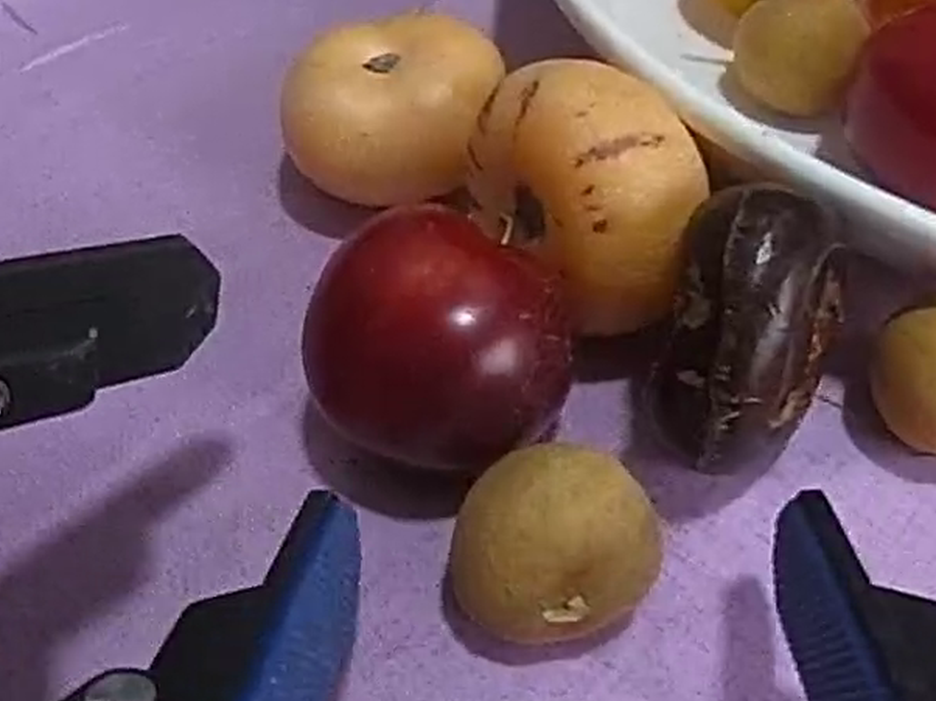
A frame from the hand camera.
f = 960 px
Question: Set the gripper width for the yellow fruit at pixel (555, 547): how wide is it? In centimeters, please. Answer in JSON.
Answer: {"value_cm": 2.8}

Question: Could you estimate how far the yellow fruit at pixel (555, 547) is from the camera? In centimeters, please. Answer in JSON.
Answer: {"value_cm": 11.9}

